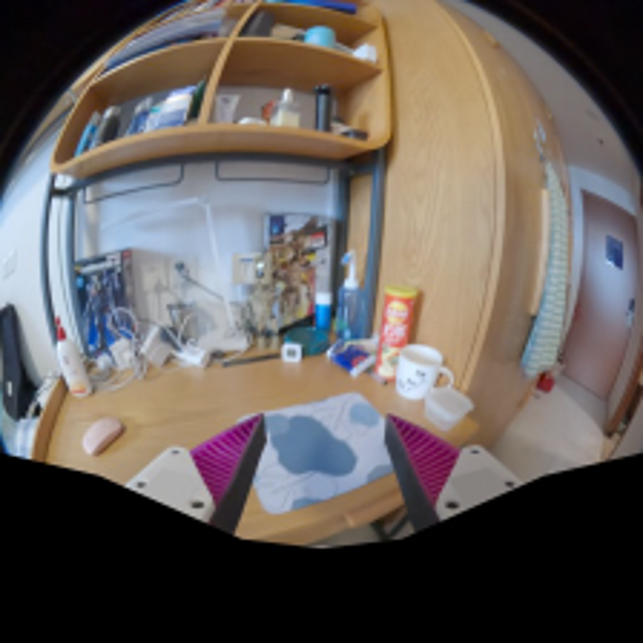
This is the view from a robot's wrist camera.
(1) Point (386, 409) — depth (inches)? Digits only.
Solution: 18.8
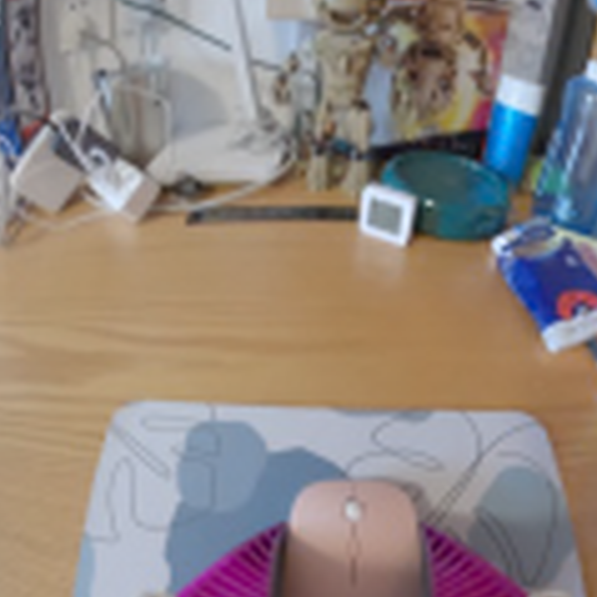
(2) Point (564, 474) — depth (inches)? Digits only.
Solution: 8.1
